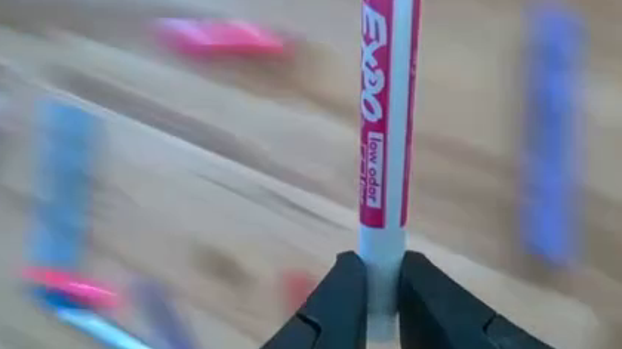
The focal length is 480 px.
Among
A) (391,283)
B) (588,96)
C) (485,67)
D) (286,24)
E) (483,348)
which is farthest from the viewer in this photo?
(286,24)

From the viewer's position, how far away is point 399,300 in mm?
94

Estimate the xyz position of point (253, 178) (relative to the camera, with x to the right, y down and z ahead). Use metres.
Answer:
(-0.035, 0.002, 0.298)

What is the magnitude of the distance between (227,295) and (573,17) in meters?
0.245

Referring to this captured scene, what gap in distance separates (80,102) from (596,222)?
1.162 feet

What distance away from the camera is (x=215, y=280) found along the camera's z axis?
299 mm

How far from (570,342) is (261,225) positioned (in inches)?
6.92

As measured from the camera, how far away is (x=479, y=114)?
0.246 meters

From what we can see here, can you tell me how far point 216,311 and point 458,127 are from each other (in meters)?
0.180

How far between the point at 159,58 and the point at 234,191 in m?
0.118

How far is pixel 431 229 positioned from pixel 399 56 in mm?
178

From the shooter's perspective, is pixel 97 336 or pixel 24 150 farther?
pixel 24 150

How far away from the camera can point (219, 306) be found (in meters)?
0.295

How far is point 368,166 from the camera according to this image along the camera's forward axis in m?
0.092

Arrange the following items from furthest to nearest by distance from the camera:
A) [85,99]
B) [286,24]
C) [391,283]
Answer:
[85,99] > [286,24] > [391,283]

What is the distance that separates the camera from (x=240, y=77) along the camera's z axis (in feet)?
1.031

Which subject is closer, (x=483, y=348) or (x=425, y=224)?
(x=483, y=348)

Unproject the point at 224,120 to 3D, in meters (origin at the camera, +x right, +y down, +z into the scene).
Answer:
(-0.055, -0.035, 0.314)

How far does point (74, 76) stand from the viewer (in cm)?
38.2

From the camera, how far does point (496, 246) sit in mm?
232

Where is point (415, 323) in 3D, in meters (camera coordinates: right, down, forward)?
(0.018, 0.026, 0.081)

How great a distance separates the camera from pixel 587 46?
0.748ft

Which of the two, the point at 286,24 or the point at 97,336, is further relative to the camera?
the point at 97,336
